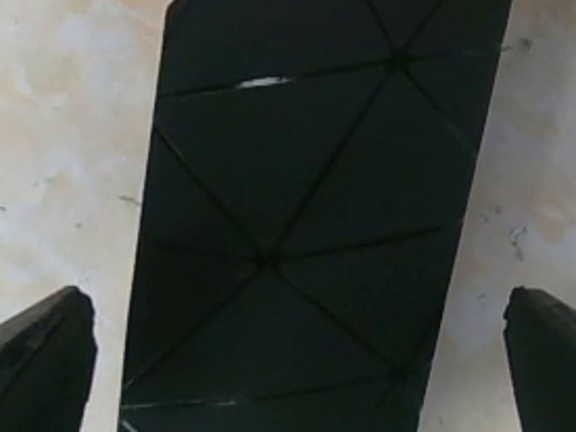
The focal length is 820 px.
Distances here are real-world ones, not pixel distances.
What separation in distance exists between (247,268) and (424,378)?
3.8 centimetres

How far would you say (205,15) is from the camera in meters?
0.126

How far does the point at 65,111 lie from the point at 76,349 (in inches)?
2.34

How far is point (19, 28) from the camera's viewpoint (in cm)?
17.4

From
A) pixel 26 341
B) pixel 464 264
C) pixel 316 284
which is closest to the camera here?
pixel 26 341

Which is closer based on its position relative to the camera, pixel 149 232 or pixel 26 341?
pixel 26 341

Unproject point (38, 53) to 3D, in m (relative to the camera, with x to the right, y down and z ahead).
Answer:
(-0.053, -0.035, 0.175)

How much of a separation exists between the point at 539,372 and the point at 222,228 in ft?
0.183

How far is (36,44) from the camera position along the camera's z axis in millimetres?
174

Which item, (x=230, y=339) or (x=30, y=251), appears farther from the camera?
(x=30, y=251)

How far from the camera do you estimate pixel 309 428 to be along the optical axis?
144 mm

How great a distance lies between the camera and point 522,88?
158 millimetres

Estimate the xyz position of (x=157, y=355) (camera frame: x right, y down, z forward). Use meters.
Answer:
(-0.022, 0.024, 0.142)

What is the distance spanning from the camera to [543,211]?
0.536ft

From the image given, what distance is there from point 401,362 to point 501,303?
39 mm

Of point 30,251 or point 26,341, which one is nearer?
point 26,341

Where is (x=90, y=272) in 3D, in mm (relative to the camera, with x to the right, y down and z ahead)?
(-44, 13, 186)

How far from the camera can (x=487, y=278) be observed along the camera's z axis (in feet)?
0.555

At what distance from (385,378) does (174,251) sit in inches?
1.67

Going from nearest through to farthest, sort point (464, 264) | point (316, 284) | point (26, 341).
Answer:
point (26, 341)
point (316, 284)
point (464, 264)

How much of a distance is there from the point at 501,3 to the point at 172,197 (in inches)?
2.40

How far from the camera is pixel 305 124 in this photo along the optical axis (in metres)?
0.130

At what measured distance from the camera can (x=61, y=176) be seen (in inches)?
7.12
